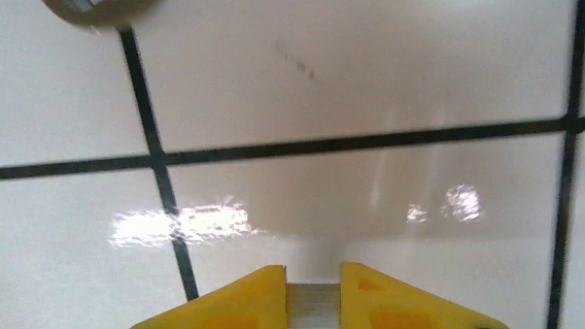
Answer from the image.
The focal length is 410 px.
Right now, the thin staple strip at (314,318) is 0.6 centimeters from the gripper tips.
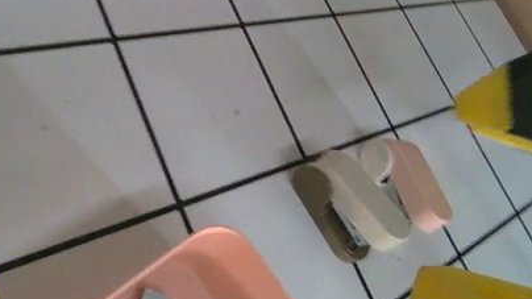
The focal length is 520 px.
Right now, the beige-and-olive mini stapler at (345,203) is 22.2 centimeters from the gripper tips.
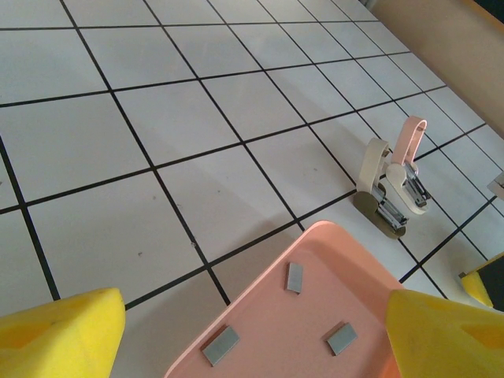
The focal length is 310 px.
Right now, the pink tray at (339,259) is 19.4 centimeters from the gripper tips.
